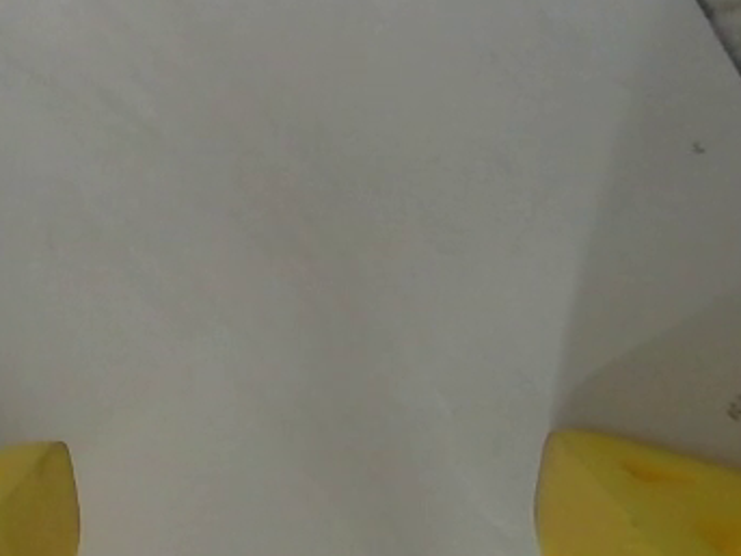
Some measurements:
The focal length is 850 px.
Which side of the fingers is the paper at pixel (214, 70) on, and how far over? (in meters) Approximately 0.013 meters left.
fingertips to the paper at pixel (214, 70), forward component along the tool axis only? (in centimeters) 4.2 centimeters along the approach axis.
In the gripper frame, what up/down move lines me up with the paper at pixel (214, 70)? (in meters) Go 0.033 meters up.
